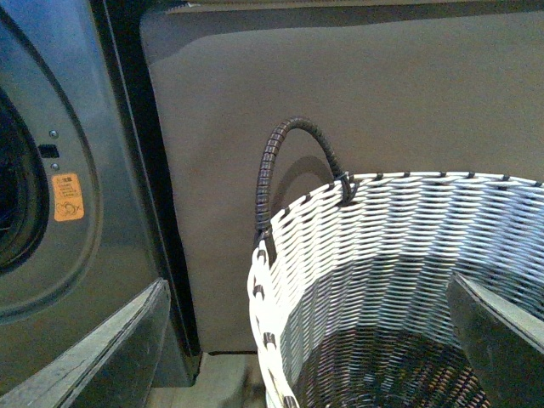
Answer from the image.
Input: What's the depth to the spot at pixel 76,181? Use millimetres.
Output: 390 millimetres
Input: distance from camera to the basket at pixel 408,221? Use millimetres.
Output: 424 millimetres
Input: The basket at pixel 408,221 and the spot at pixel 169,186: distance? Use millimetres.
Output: 307 millimetres
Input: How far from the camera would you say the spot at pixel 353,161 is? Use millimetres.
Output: 398 millimetres
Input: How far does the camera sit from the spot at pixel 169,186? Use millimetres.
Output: 438 millimetres
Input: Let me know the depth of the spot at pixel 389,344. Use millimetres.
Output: 525 millimetres
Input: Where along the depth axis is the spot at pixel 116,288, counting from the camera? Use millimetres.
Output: 472 millimetres
